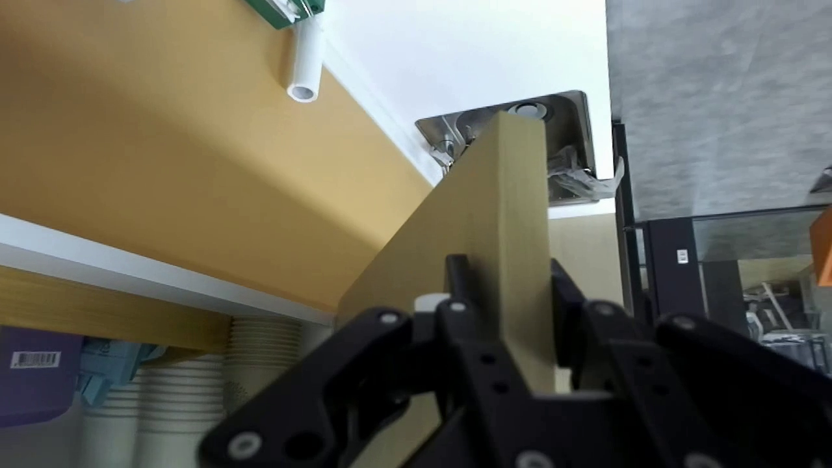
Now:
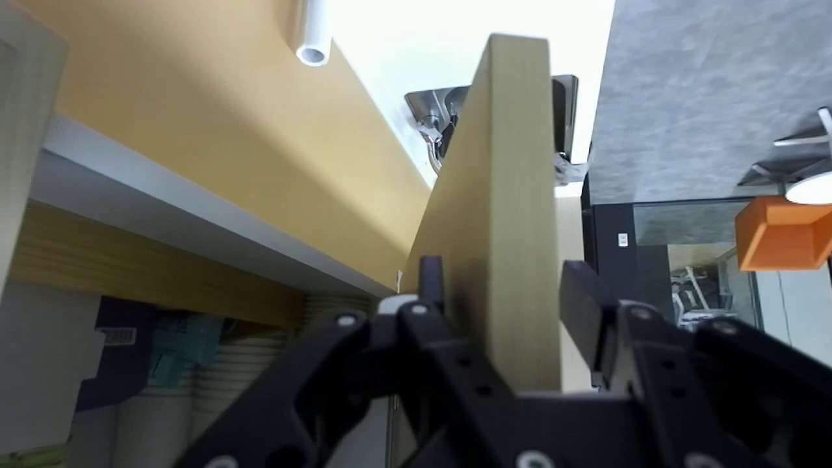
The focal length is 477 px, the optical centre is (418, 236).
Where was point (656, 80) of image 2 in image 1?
[699, 87]
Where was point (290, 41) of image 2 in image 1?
[283, 82]
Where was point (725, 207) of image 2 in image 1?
[798, 216]
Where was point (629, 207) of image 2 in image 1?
[688, 221]
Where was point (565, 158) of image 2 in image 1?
[591, 175]
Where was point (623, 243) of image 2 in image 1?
[683, 260]
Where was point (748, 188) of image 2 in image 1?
[823, 195]
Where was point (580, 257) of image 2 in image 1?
[615, 276]
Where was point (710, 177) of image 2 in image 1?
[776, 185]
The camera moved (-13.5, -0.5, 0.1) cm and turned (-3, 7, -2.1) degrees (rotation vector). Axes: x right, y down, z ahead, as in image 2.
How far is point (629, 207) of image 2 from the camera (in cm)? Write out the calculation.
Match in image 1: (688, 221)
Lens distortion: small
Without the rotation = (688, 221) rotated by (3, -7, 2.1) degrees = (617, 206)
Disparity in x = 617 − 629 = -12 px
Pixels from centre = 617 − 418 = 199 px
Depth = (focal length × move right − pixels from centre × move ahead) / disparity = (477 × (-13.5) − 199 × 0.1) / (-12) = (-6439.5 − 19.9) / (-12) = -6459.4 / (-12) = 538.3 cm
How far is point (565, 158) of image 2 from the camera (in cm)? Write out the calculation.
Match in image 1: (591, 175)
Lens distortion: small
Without the rotation = (591, 175) rotated by (3, -7, 2.1) degrees = (531, 157)
Disparity in x = 531 − 565 = -34 px
Pixels from centre = 531 − 418 = 113 px
Depth = (focal length × move right − pixels from centre × move ahead) / disparity = (477 × (-13.5) − 113 × 0.1) / (-34) = (-6439.5 − 11.3) / (-34) = -6450.8 / (-34) = 189.7 cm
